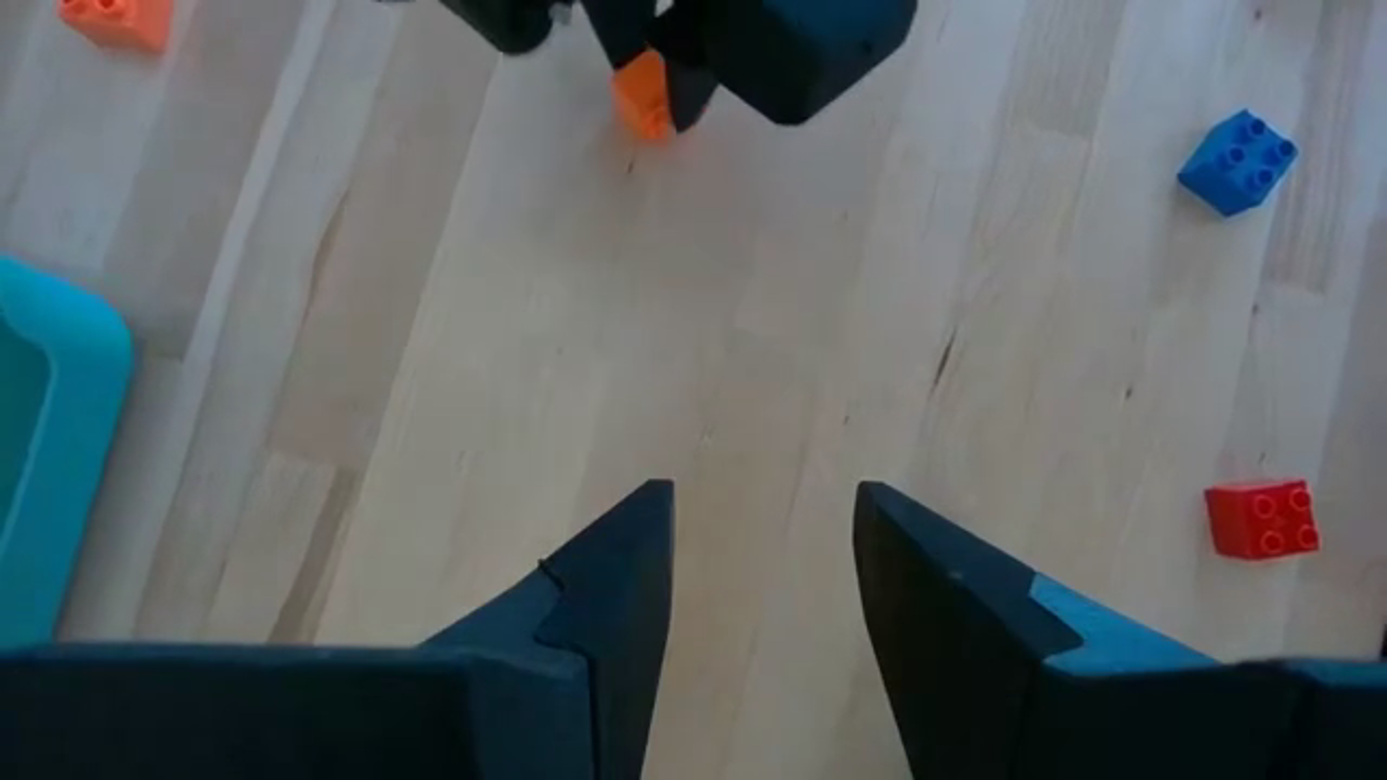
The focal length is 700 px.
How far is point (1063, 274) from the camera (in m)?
0.334
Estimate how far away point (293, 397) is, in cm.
31.6
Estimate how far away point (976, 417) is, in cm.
32.7
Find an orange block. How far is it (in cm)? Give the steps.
Location: (642, 98)
Edge pixels: (637, 58), (645, 140)
Apparent size = √((645 - 637)² + (140 - 58)²) = 82 px
Real size ≈ 3.5 cm
Depth = focal length · real size / apparent size = 700 · 3.5 / 82 = 29.9 cm
